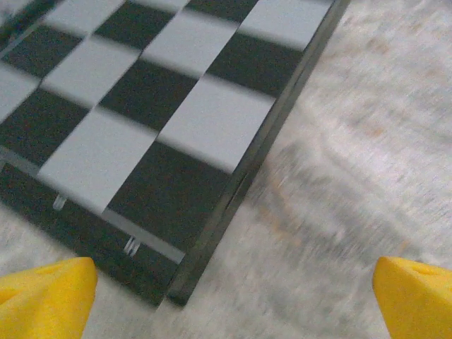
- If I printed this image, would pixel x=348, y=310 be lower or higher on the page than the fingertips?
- lower
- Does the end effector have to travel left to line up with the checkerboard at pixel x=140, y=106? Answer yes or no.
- yes
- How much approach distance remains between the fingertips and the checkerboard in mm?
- about 67 millimetres
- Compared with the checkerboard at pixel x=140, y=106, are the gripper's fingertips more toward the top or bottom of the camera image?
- bottom
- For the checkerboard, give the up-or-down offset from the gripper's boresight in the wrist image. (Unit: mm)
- up 41 millimetres
